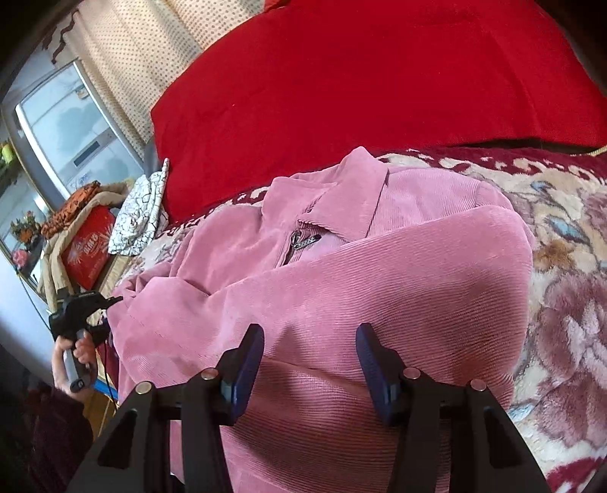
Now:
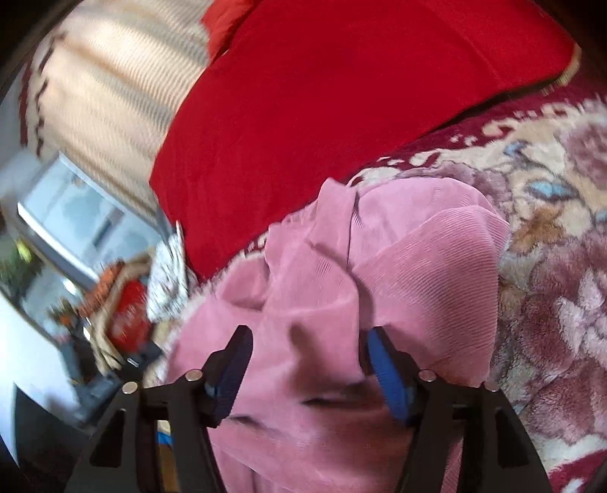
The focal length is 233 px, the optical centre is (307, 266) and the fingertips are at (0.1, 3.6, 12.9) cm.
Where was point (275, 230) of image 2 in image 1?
[281, 184]
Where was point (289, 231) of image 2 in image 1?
[297, 189]
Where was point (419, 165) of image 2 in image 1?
[448, 168]
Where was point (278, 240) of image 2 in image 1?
[282, 193]
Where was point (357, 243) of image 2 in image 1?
[385, 213]
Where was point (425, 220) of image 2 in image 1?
[468, 208]
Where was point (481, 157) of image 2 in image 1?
[509, 182]
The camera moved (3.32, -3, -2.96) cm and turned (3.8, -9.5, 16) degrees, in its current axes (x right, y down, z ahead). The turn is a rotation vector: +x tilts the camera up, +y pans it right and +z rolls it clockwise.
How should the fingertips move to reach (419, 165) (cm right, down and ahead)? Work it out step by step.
Same point in image 1: (448, 168)
Lens distortion: too large to triangulate
Depth by eye ≈ 23.3 cm
Right of the camera ≈ 13.2 cm
Down from the camera ≈ -11.9 cm
Offset = (right, down, depth) - fingertips = (13.2, -11.9, 23.3) - (0.1, 3.6, 12.9) = (13.1, -15.5, 10.4) cm
Between the fingers? no
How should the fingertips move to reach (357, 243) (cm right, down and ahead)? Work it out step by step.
Same point in image 1: (385, 213)
Lens distortion: small
Corrected for the turn = (385, 213) rotated by (-3.8, 9.5, -16) degrees = (412, 200)
Disparity in x = 412 - 357 = 55 px
Pixels from centre = 412 - 307 = 105 px
Depth = (focal length × move right - pixels from centre × move ahead) / disparity = (233 × 3.32 - 105 × (-2.96)) / 55 = (773.56 - (-310.8)) / 55 = 1084.36 / 55 = 19.7 cm
Right of the camera = (x - centre x) × depth / focal length = (357 - 307) × 19.7 / 233 = 4.2 cm
Down from the camera = (y - centre y) × depth / focal length = (243 - 266) × 19.7 / 233 = -1.9 cm
Offset = (right, down, depth) - fingertips = (4.2, -1.9, 19.7) - (0.1, 3.6, 12.9) = (4.1, -5.5, 6.8) cm
Between the fingers? no
